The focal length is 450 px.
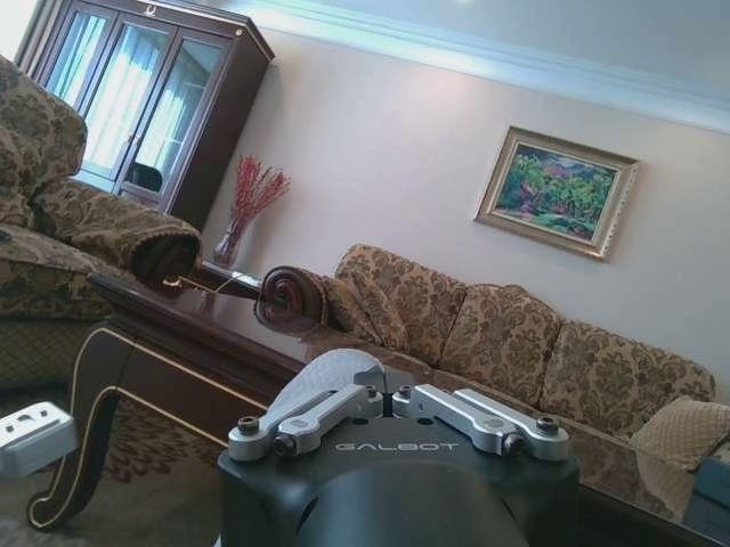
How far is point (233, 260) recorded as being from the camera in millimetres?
3026

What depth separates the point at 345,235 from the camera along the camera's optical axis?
2993 mm

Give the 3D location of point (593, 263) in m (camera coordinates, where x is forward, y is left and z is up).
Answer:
(2.631, -1.383, 0.075)

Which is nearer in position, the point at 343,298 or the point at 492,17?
the point at 343,298

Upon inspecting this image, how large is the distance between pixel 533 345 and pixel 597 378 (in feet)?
1.11

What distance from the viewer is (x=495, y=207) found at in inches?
109.91

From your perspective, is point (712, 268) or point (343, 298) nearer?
point (343, 298)

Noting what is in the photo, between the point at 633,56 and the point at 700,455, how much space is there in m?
2.19

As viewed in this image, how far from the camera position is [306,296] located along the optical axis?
6.670ft

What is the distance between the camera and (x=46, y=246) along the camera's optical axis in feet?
4.11

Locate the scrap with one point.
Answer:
(332, 374)

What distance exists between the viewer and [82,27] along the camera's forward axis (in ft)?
10.59

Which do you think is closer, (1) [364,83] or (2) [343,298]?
(2) [343,298]

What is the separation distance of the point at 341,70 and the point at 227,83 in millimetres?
798

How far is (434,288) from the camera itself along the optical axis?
8.286 feet

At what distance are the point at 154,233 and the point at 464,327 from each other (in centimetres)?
162.6

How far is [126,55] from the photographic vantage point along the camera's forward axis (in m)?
3.12

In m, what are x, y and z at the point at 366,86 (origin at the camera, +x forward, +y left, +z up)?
(3.090, -0.047, 1.323)
